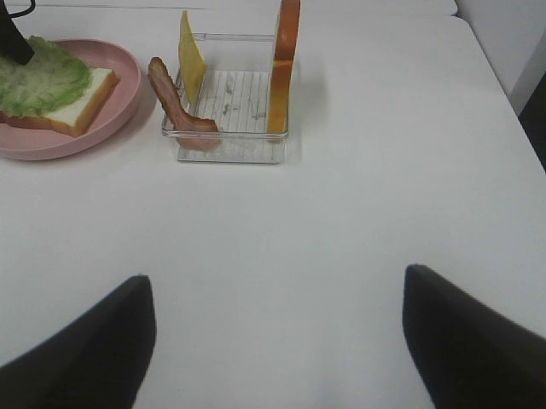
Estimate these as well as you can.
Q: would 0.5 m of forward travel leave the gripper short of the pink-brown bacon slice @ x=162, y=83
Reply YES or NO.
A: NO
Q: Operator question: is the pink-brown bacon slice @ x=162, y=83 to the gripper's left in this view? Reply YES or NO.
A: YES
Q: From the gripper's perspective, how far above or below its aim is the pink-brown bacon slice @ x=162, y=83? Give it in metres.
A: 0.017 m up
